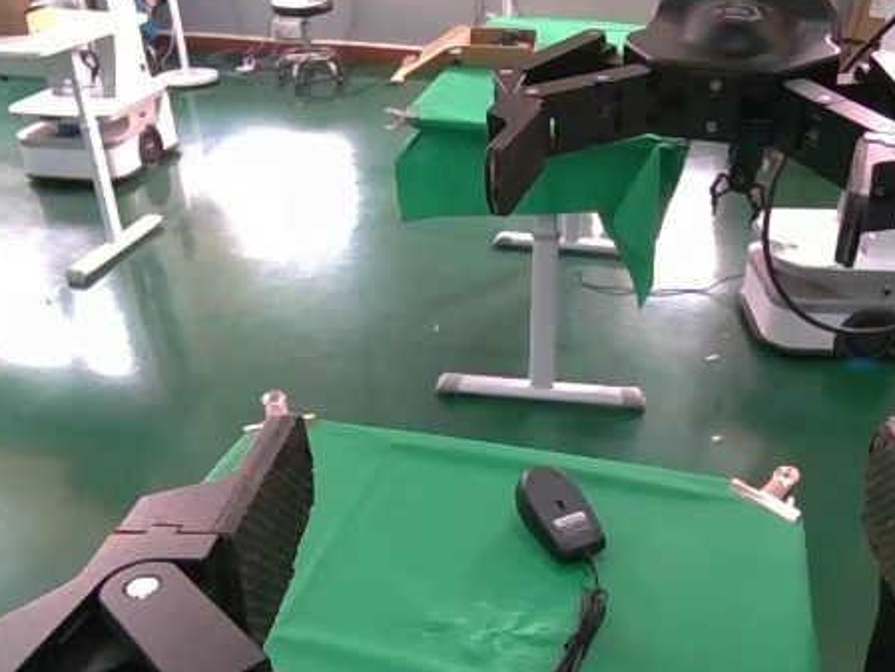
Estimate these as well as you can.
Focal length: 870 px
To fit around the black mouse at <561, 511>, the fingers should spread 6.0cm.
